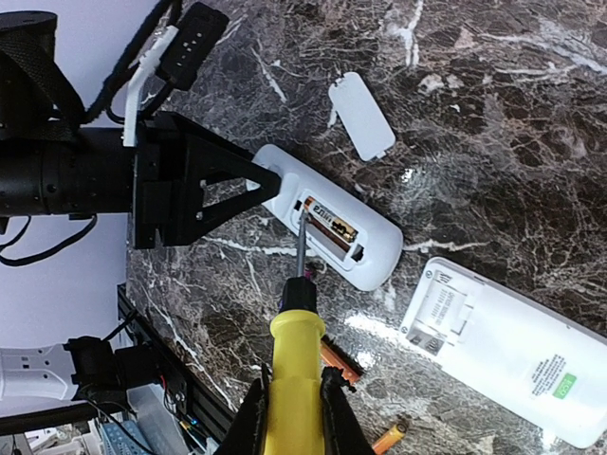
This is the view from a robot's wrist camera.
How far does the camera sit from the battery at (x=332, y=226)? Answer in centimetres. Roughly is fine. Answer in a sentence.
The distance from the camera to the battery at (x=332, y=226) comes out to 20cm.

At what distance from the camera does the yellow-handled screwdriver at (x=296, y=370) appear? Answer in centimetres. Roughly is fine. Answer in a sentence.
The distance from the camera to the yellow-handled screwdriver at (x=296, y=370) comes out to 9cm.

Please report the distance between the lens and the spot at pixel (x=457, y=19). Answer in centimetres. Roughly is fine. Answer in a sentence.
The distance between the lens and the spot at pixel (x=457, y=19) is 15cm.

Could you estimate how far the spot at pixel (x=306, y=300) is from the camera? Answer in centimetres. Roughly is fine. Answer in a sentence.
Looking through the camera, the spot at pixel (x=306, y=300) is about 11cm away.

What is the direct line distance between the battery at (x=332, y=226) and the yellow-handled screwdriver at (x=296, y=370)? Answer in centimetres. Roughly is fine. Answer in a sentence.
The distance from the battery at (x=332, y=226) to the yellow-handled screwdriver at (x=296, y=370) is 12cm.

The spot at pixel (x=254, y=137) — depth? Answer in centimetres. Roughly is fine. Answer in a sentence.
The depth of the spot at pixel (x=254, y=137) is 28cm.

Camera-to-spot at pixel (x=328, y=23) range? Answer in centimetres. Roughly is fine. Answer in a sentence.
The distance from the camera to the spot at pixel (x=328, y=23) comes out to 22cm.

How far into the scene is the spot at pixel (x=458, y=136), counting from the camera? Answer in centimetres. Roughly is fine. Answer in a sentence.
The spot at pixel (x=458, y=136) is at a depth of 16cm.

